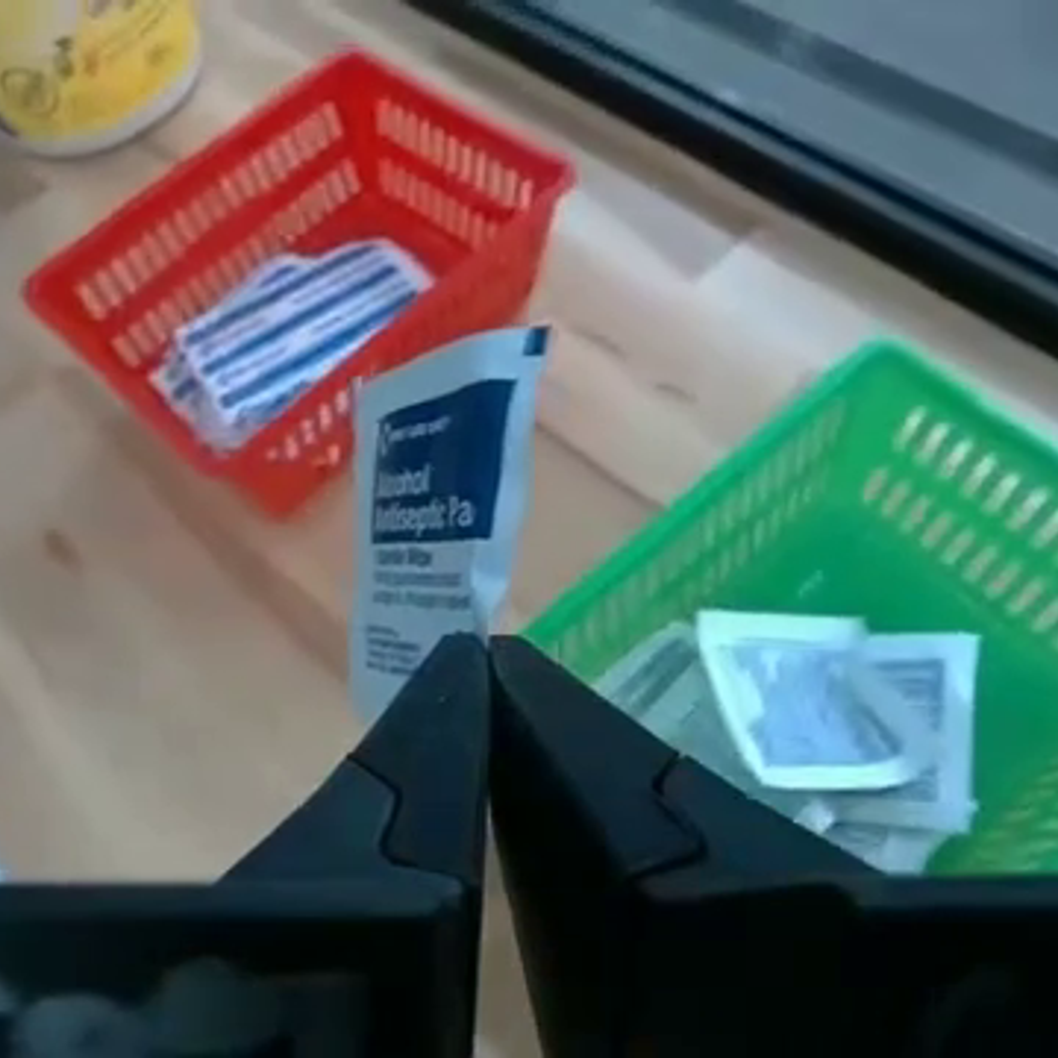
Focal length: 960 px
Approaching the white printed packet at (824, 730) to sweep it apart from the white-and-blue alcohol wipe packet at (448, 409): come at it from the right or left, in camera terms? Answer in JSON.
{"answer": "left"}
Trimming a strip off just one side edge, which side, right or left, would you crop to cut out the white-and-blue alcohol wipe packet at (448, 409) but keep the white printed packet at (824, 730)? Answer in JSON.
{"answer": "left"}
